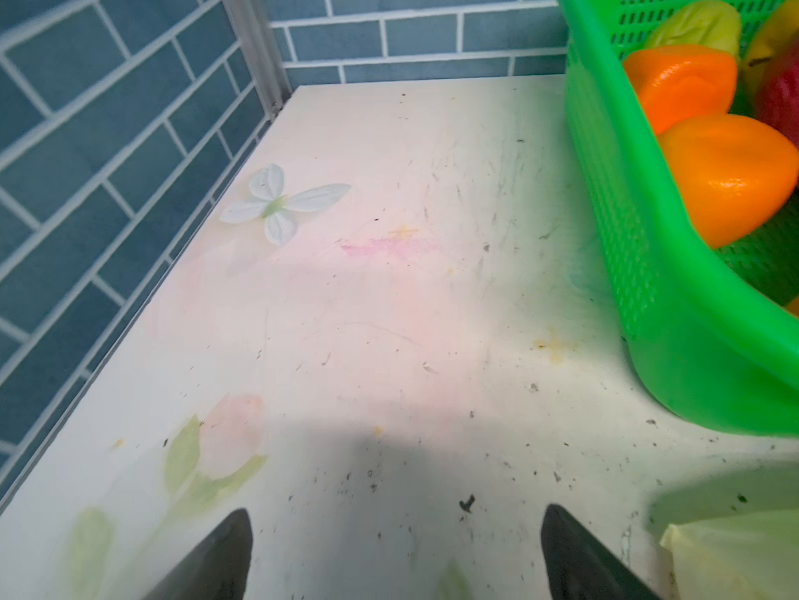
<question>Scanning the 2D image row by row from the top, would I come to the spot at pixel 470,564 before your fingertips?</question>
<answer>No.</answer>
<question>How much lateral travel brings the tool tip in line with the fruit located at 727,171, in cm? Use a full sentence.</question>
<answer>To line the gripper up with the fruit located at 727,171, it needs to move 17.6cm to the right.</answer>
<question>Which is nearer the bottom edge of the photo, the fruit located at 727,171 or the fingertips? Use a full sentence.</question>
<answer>The fingertips are nearer the bottom of the photo than the fruit located at 727,171.</answer>
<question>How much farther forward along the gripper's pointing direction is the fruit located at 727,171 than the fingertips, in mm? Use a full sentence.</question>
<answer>The forward offset of the fruit located at 727,171 from the gripper's fingertips along the approach axis is 127mm.</answer>
